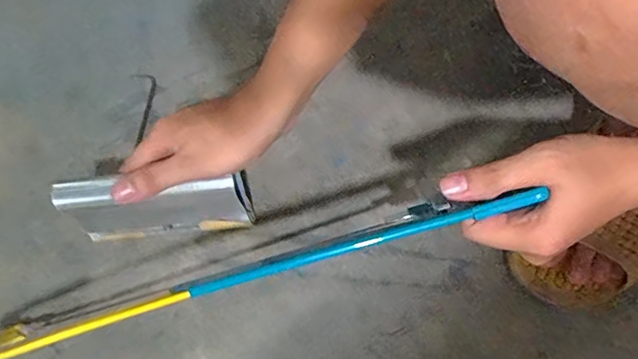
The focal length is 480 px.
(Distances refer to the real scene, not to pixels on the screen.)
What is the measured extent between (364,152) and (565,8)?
0.35 meters

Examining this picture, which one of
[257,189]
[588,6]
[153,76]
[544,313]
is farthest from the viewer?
[153,76]

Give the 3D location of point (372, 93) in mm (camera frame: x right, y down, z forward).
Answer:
(55, -88, 485)

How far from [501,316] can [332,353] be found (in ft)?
0.46

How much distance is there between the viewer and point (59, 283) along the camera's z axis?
0.41 meters

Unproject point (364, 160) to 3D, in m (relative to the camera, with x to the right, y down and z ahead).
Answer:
(0.044, -0.018, 0.453)

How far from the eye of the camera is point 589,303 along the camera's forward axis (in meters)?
0.38

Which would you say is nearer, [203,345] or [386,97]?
[203,345]

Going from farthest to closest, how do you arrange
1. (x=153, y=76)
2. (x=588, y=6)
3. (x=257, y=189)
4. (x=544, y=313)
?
(x=153, y=76)
(x=257, y=189)
(x=544, y=313)
(x=588, y=6)

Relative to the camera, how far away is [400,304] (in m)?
0.40

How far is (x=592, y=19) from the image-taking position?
4.12 inches

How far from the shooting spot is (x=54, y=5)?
0.59 metres

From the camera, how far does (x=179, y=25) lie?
1.777 feet

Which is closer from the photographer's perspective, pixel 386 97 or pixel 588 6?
pixel 588 6

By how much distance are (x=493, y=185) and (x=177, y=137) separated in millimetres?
213

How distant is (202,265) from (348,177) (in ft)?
0.51

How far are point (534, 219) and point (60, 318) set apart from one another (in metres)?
0.37

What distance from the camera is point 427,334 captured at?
15.38 inches

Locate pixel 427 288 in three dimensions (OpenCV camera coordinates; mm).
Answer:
(91, 92, 401)

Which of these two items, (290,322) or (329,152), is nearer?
(290,322)

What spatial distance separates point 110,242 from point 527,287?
1.179ft

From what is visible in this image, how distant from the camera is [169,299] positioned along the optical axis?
0.964ft

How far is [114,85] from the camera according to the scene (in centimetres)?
49.2
